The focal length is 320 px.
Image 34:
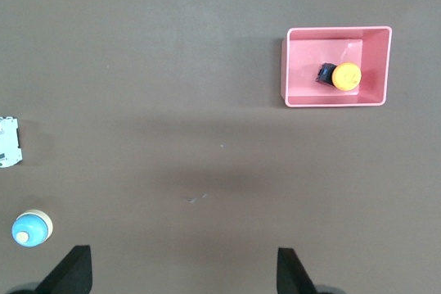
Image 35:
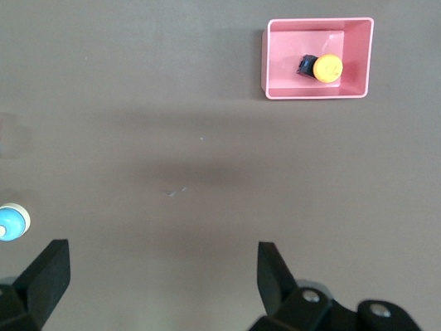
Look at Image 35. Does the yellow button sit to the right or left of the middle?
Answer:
right
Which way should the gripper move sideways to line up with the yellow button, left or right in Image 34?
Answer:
right
